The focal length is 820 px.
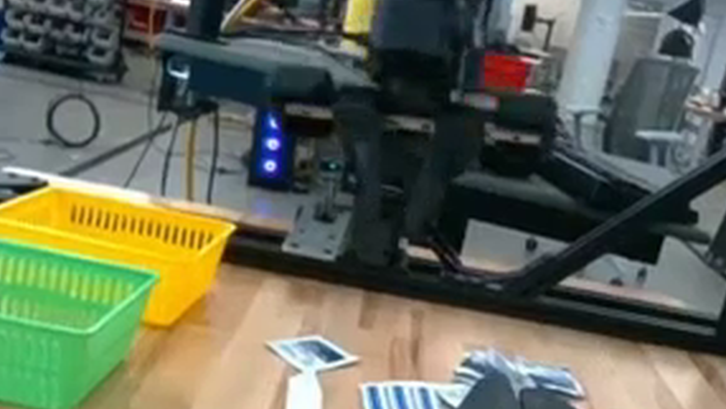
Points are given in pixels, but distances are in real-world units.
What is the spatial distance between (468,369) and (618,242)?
0.251 meters

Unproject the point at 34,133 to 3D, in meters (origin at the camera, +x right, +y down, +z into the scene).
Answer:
(-1.337, -0.283, 3.572)

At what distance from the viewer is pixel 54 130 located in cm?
358.6

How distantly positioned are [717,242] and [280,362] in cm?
49.1

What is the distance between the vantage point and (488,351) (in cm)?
64.2

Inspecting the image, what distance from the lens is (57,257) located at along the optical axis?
1.809 feet

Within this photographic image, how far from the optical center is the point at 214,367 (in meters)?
0.555

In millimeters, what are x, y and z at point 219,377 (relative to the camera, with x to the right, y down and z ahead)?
(-92, 113, 541)

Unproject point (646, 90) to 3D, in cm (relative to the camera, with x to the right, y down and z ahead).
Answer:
(114.1, -45.9, 325.0)

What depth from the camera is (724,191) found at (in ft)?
2.514

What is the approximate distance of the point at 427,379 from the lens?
0.585 meters

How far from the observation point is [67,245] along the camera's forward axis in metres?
0.619

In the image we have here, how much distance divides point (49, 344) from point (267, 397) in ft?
0.448

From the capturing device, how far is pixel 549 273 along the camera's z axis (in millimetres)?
755

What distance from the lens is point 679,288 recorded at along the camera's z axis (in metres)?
0.849

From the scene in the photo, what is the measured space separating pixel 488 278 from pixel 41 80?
4.053 metres

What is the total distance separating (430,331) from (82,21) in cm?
381.8
